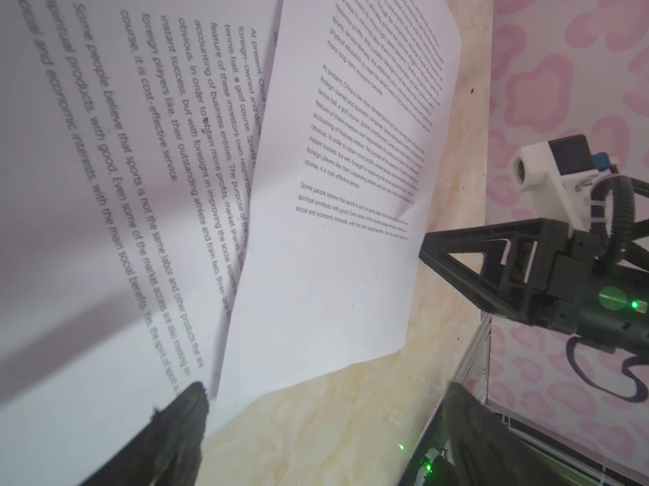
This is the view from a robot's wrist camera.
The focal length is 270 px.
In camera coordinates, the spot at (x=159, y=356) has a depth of 11.8 cm.
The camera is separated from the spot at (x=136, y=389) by 11.3 cm.
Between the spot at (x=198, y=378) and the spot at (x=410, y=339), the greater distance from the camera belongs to the spot at (x=410, y=339).
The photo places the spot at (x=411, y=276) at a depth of 27.9 cm.
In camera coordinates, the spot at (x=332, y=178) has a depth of 17.5 cm.
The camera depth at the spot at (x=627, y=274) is 18.7 cm.
